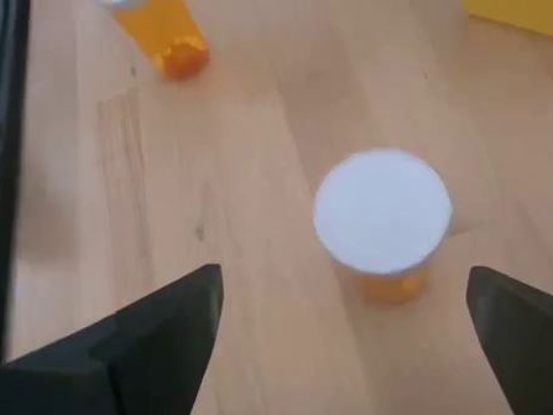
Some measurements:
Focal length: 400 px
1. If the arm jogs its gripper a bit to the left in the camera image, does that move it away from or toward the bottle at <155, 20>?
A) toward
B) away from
A
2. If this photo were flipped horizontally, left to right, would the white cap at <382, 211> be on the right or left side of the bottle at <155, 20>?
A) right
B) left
B
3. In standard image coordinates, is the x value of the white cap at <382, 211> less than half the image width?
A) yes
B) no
B
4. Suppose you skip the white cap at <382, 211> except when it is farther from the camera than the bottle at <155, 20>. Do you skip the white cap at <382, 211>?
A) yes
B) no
A
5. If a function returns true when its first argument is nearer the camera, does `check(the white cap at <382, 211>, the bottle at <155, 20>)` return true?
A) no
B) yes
B
